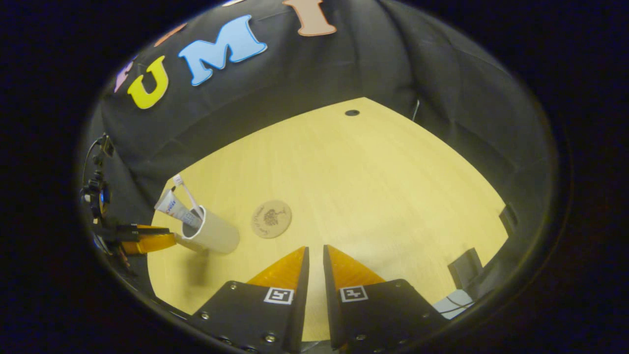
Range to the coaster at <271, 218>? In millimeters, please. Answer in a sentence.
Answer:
From where the picture was taken, the coaster at <271, 218> is about 299 millimeters away.
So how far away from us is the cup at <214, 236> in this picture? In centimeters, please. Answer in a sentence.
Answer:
The distance between the lens and the cup at <214, 236> is 23 centimeters.
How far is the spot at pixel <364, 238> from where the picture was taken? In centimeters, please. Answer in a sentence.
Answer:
Relative to the camera, the spot at pixel <364, 238> sits at a depth of 23 centimeters.
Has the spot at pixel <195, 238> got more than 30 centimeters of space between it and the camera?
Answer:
no
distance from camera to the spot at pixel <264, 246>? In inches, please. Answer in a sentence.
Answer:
From where the picture was taken, the spot at pixel <264, 246> is about 10 inches away.
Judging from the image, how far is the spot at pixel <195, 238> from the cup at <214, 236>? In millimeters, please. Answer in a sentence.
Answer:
The vector from the spot at pixel <195, 238> to the cup at <214, 236> has a length of 36 millimeters.
